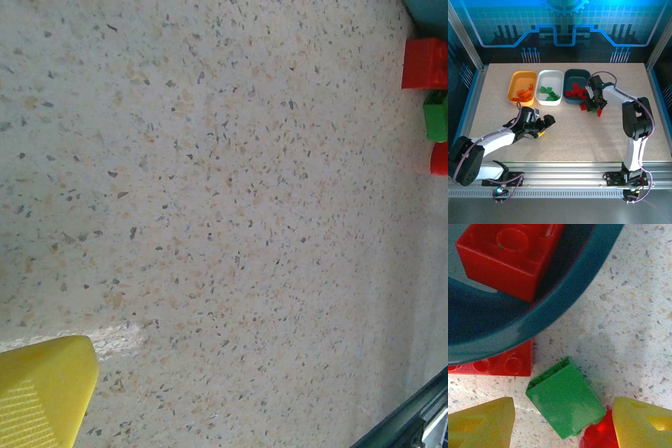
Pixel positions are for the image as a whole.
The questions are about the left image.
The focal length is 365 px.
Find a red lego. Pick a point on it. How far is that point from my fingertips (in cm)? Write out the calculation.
Where the fingertips would meet: pixel (273, 357), depth: about 9.3 cm
Red lego: pixel (429, 63), depth: about 24.4 cm
Ahead = object depth - fingertip depth = 24.4 - 9.3 = 15.1 cm
Right of the fingertips: about 10.8 cm
Down from the fingertips: about -14.2 cm
Distance = sqrt(ahead^2 + right^2 + down^2) = sqrt(15.1^2 + 10.8^2 + (-14.2)^2) = 23.4 cm
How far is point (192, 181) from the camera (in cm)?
14.2
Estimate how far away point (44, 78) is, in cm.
9.8
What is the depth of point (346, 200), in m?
0.234
